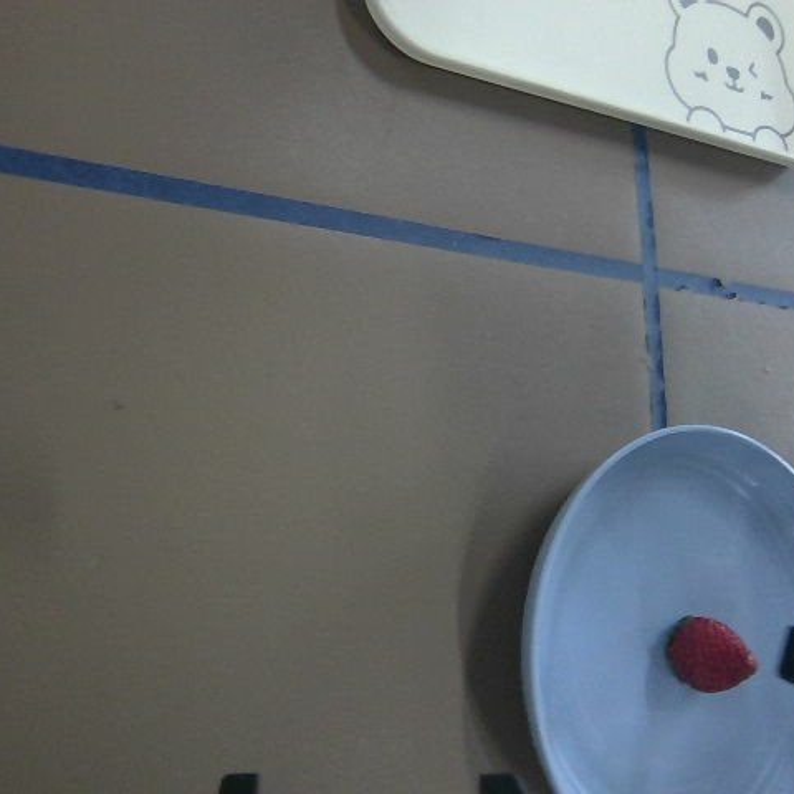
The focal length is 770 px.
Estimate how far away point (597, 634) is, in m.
0.333
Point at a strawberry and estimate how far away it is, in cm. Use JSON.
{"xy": [710, 657], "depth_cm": 33.4}
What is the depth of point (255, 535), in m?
0.281
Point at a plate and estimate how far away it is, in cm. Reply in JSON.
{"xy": [697, 521], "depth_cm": 36.4}
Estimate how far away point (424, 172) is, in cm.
33.1
